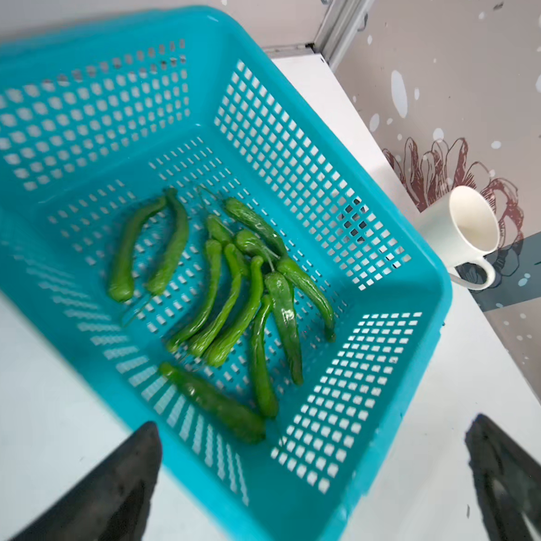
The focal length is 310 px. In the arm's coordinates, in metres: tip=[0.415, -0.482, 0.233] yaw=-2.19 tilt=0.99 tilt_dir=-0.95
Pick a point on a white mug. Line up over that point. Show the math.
White mug: pixel (455, 241)
Spot straight below the gripper: (207, 423)
Error right in the picture ≈ 0.233 m
Error up in the picture ≈ 0.171 m
Picture right, in the arm's axes = (cos(yaw), sin(yaw)) = (cos(-2.19), sin(-2.19)) = (-0.580, -0.814)
Picture up, in the arm's axes = (-sin(yaw), cos(yaw)) = (0.814, -0.580)
Move = error right × picture right + error up × picture up = 0.233 × (-0.580, -0.814) + 0.171 × (0.814, -0.580) = (0.004, -0.289) m
Target = tip + move = (0.415, -0.482) + (0.004, -0.289) = (0.419, -0.771) m
Distance to move = √(0.004² + (-0.289)²) = 0.289 m
Lined up before moving (within 0.02 m)? 0.289 ≥ 0.02, so no
